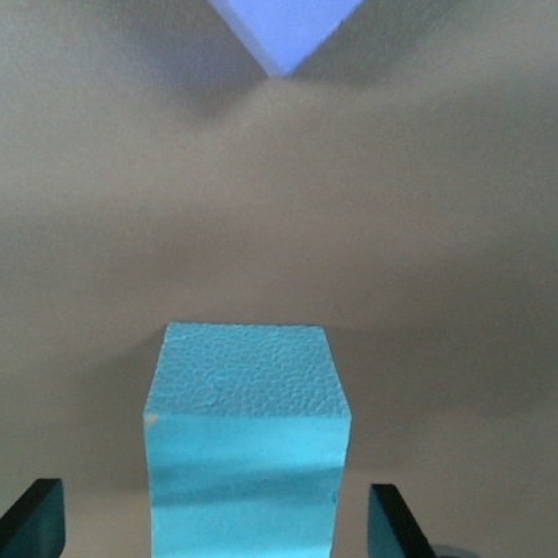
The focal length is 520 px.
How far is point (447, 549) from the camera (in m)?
0.248
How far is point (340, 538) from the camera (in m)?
0.244
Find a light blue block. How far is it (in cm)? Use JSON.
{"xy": [246, 415], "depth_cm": 14.1}
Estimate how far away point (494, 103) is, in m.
0.163
